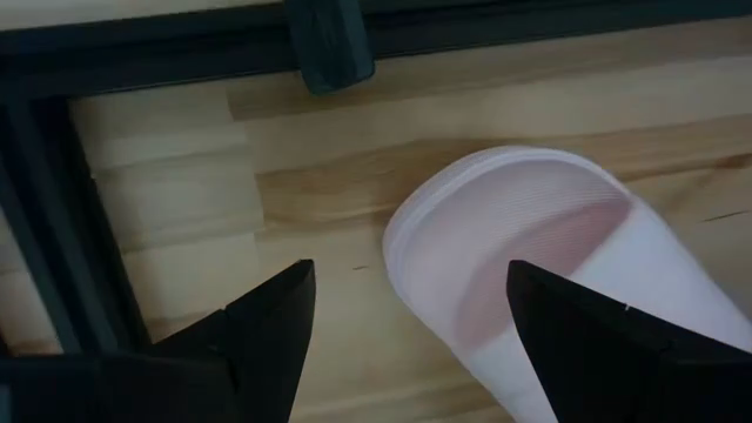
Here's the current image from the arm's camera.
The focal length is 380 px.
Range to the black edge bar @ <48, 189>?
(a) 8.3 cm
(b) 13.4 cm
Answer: b
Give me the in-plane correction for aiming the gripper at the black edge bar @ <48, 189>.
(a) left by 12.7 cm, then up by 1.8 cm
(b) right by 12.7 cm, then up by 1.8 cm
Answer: a
